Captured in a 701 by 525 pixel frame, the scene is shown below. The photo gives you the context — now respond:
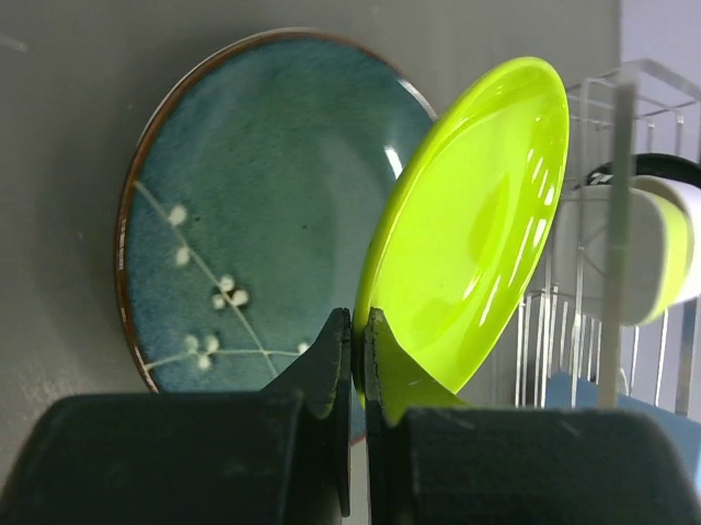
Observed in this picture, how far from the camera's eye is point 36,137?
0.158 m

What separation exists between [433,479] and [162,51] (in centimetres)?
20.8

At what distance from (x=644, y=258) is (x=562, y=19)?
29.9 centimetres

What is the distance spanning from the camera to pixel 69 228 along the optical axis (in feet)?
0.551

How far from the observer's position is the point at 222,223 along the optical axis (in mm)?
189

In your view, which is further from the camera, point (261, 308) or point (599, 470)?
point (261, 308)

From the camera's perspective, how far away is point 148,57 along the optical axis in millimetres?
181

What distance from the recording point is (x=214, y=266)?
0.617 feet

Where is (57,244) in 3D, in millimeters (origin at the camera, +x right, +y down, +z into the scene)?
(-117, -7, 166)

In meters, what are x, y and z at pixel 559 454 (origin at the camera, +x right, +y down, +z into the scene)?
(0.015, 0.014, 0.031)

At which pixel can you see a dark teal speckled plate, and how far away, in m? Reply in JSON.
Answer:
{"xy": [253, 197], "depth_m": 0.200}

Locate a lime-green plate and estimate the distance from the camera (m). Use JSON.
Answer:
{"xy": [471, 219], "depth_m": 0.197}

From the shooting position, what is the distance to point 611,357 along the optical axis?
0.312 metres

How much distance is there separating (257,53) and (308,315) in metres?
0.128

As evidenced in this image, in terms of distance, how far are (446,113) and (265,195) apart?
4.23 inches

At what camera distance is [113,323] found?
183mm

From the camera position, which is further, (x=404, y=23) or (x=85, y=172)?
(x=404, y=23)

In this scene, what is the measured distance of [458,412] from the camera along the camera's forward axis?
3.3cm

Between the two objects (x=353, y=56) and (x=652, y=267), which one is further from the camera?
(x=652, y=267)
